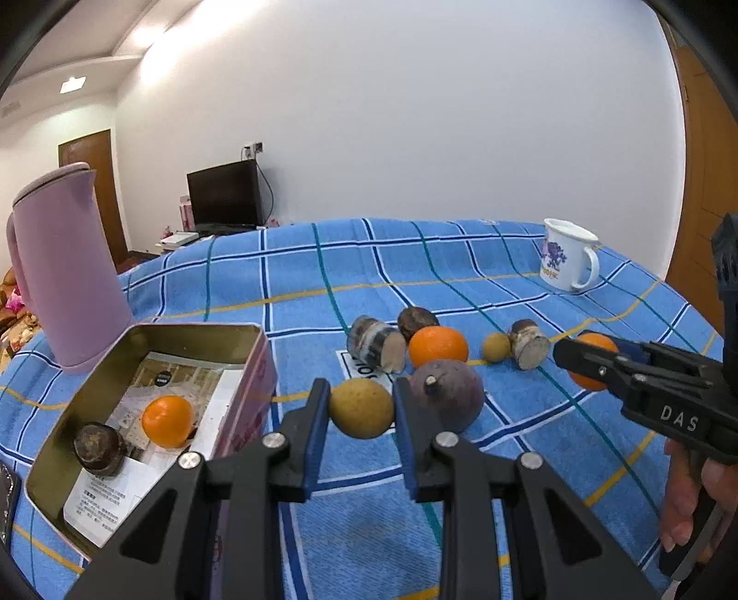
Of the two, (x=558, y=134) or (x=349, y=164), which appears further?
(x=349, y=164)

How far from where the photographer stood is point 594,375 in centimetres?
11.2

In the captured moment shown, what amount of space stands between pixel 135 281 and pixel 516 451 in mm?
501

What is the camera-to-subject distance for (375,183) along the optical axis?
1359 millimetres

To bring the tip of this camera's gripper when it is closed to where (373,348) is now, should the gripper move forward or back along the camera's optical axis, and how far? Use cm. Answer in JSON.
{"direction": "forward", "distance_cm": 8.3}

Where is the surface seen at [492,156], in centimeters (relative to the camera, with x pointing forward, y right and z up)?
(104.7, 60.5, 73.6)

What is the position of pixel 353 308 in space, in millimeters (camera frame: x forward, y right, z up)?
(315, -9, 9)

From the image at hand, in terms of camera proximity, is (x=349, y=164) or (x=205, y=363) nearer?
(x=205, y=363)

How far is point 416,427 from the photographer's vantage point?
0.279ft

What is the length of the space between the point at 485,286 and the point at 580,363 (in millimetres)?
255

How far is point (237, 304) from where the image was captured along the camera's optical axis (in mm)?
321

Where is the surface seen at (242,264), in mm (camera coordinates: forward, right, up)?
(346, -157, 68)

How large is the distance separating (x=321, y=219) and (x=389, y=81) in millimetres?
898

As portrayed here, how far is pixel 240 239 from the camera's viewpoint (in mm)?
373

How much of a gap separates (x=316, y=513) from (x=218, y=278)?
30.6cm

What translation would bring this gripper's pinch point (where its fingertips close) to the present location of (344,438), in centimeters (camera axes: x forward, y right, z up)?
(4.3, -1.1, -4.6)

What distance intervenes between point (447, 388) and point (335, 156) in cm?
153.1

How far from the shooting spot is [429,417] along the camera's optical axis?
9.1 cm

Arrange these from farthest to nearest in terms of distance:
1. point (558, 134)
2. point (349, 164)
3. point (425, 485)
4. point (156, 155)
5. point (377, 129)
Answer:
point (156, 155) → point (349, 164) → point (377, 129) → point (558, 134) → point (425, 485)

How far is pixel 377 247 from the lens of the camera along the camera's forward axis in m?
0.393

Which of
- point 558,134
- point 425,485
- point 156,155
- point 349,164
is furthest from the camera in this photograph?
point 156,155

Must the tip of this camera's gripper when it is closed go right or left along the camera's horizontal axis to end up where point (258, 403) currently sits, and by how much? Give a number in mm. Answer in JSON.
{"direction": "left", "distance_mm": 69}

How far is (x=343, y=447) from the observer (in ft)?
0.551

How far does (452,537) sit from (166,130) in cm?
308.1

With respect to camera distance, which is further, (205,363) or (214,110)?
(214,110)

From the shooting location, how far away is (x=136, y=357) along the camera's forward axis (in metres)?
0.207

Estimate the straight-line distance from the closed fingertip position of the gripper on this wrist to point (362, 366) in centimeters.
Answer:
10.5
